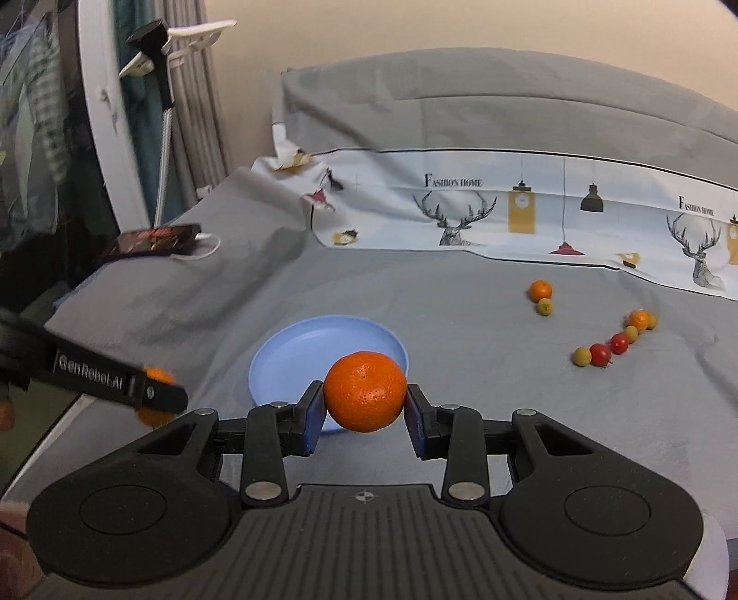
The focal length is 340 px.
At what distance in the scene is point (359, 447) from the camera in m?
0.340

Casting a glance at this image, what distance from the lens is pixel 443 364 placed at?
42.7 cm

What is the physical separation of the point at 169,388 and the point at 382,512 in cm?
13.3

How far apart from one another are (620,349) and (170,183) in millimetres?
1083

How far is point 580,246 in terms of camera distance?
0.609 m

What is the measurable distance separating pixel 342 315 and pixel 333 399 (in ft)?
1.169

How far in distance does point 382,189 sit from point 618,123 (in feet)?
1.852

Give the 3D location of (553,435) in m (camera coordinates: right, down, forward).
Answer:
(0.049, 0.033, 0.077)

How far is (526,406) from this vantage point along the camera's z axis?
1.164 ft

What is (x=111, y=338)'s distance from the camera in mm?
313

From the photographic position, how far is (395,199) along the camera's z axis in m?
0.748

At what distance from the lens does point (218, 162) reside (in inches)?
39.34

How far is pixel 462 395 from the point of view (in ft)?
1.253

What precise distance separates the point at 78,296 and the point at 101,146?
0.857m

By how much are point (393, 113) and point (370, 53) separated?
279mm

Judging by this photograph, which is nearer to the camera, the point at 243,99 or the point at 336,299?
the point at 336,299

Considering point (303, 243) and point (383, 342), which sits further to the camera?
point (303, 243)

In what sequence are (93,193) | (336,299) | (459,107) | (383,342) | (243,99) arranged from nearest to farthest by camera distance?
(383,342) < (336,299) < (459,107) < (243,99) < (93,193)

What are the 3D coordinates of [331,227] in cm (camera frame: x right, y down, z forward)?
(-8.0, -18.3, 75.5)

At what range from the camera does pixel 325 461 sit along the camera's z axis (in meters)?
0.328

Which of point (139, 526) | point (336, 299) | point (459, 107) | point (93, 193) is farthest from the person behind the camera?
point (93, 193)

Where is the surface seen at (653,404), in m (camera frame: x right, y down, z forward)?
(0.362, 0.120, 0.311)

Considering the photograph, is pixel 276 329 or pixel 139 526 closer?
pixel 139 526
